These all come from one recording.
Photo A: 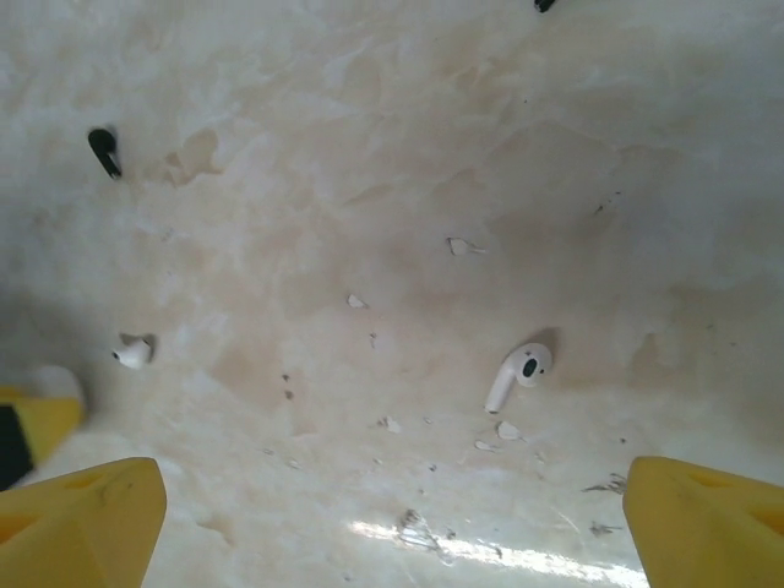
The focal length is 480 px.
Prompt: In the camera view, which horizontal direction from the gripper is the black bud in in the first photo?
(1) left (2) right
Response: 1

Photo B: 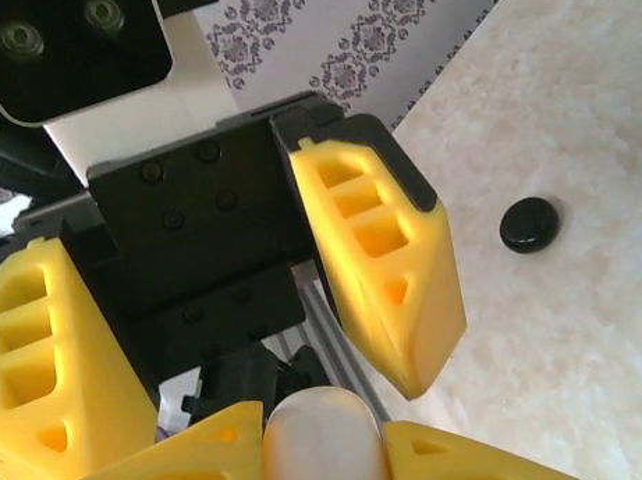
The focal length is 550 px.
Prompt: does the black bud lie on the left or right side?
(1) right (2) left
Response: 1

